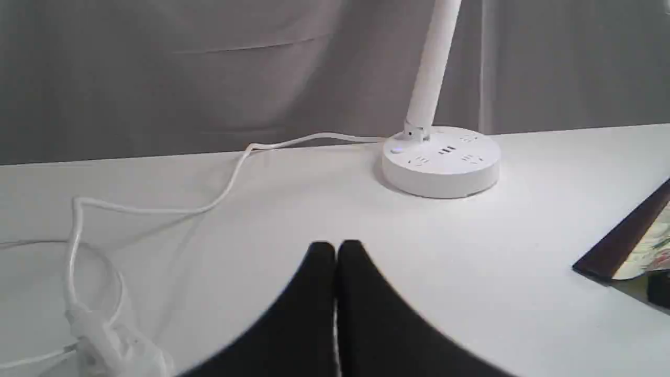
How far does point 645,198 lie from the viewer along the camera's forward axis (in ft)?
1.679

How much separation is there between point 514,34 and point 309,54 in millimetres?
590

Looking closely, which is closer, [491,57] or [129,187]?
[129,187]

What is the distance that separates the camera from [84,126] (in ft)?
4.939

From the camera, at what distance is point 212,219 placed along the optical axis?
538 mm

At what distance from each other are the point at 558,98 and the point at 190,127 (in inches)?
44.48

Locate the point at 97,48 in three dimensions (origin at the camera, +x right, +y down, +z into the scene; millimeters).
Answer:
(-691, -333, 1414)

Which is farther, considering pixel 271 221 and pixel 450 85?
pixel 450 85

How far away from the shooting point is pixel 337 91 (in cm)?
143.8

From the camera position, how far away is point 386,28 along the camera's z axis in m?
1.365

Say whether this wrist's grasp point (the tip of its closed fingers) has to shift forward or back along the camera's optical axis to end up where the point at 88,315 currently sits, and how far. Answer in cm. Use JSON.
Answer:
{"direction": "forward", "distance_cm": 19.8}

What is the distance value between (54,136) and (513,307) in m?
1.536

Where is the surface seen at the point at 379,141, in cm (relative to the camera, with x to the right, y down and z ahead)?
(7.5, -3.0, 69.8)

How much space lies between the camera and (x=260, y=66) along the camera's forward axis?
142.4 cm

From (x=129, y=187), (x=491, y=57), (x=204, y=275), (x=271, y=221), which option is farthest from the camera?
(x=491, y=57)

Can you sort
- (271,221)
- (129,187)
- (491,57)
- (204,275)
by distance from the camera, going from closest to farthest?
(204,275) < (271,221) < (129,187) < (491,57)

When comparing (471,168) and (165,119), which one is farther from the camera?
(165,119)

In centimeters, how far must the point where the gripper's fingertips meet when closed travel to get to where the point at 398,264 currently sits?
33.5

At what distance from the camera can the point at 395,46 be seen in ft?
4.535

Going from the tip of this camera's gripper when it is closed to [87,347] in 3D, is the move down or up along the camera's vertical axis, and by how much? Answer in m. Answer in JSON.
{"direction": "down", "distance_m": 0.091}

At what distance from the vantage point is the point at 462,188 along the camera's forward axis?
540 mm

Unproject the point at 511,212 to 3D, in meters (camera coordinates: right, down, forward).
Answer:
(0.195, 0.055, 0.508)

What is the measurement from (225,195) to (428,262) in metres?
0.268

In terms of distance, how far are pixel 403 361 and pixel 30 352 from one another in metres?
0.416

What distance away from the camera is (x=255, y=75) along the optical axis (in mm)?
1434

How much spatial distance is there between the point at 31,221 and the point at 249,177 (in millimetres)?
259

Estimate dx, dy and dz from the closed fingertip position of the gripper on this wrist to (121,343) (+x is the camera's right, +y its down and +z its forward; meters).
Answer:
(-0.142, 0.093, 0.199)
